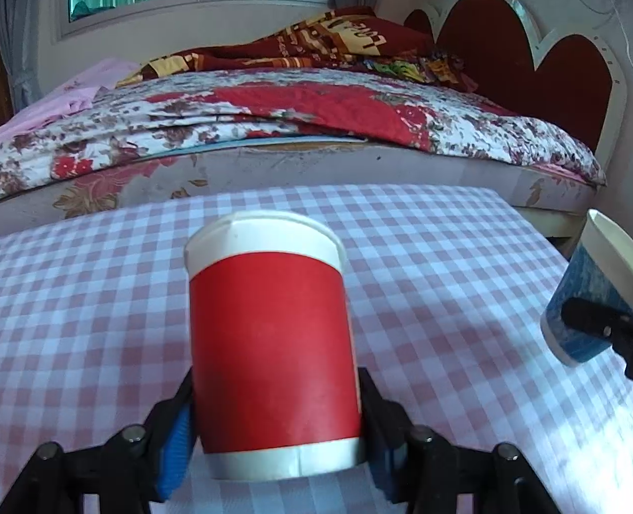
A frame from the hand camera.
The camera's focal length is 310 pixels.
Question: how much further back is the surface at (449, 225) compared to the surface at (237, 282)
Answer in cm. No need to be exact.
Answer: 23

Question: What distance is the surface at (348, 418) from the camera at? Answer in cm. No need to be exact.
Answer: 8

Question: Distance of the surface at (354, 115) relative to the surface at (449, 225)? Answer in cm. No need to be exact.
Answer: 20

Question: the depth at the surface at (252, 387)? Answer in cm. No need to be exact.
Answer: 8

